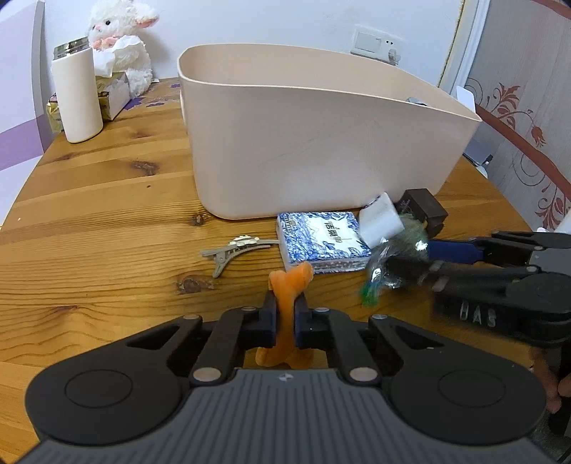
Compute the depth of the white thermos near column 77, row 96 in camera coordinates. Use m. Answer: 0.236 m
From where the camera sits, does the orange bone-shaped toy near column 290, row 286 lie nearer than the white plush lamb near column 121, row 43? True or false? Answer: True
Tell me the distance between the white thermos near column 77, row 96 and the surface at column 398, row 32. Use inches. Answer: 30.9 in
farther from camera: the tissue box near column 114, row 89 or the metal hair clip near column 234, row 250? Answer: The tissue box
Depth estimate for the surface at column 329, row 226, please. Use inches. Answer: 7.9 in
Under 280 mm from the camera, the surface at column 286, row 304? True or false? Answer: True
